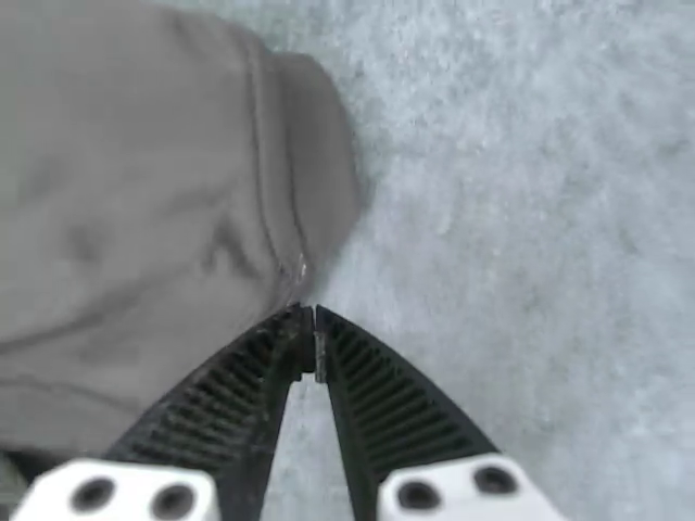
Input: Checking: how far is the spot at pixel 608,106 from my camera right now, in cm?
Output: Close to 14 cm.
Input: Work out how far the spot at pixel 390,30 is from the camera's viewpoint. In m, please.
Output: Roughly 0.13 m from the viewpoint.
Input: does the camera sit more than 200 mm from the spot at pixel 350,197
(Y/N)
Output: N
